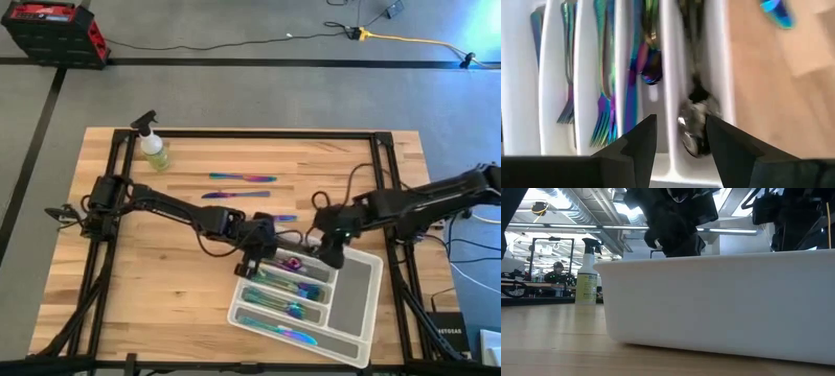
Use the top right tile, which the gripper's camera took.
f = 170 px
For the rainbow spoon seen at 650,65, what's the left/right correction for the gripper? Estimate: 31 mm to the left.
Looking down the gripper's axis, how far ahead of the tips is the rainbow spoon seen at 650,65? Estimated 103 mm.
